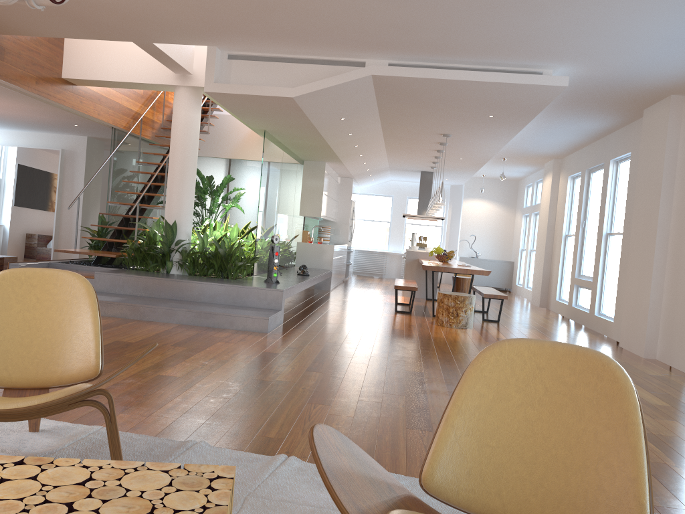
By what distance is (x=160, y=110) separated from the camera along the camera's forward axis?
992cm

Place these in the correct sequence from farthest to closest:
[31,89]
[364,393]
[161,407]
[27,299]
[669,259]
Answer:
[31,89] > [669,259] > [364,393] > [161,407] > [27,299]

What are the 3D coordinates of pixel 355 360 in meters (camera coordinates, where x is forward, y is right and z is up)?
(4.77, 0.10, -0.83)

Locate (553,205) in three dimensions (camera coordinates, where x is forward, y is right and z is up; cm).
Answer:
(1076, 383, 94)

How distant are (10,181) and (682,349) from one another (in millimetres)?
10559

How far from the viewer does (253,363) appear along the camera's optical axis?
14.2ft

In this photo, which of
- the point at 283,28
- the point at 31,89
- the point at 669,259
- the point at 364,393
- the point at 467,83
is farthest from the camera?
the point at 31,89

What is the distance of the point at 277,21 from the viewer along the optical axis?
16.1ft

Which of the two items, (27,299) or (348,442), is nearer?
(348,442)

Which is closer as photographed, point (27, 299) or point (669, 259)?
point (27, 299)

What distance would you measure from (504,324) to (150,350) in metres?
6.50

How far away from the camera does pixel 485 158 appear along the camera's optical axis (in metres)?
10.2

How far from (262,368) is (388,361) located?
112 centimetres

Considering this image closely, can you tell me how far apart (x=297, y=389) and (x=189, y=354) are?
113 cm

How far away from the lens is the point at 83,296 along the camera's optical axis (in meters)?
2.53

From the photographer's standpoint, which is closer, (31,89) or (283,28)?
(283,28)

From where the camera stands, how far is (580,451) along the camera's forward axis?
1.53 m

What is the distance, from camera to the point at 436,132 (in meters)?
8.18

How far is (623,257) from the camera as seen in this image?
7271 millimetres

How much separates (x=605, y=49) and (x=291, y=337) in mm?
3673

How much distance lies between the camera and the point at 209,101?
1049 cm

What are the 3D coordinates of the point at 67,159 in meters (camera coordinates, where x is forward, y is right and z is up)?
(10.50, -4.87, 1.72)

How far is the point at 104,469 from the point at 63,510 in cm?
17
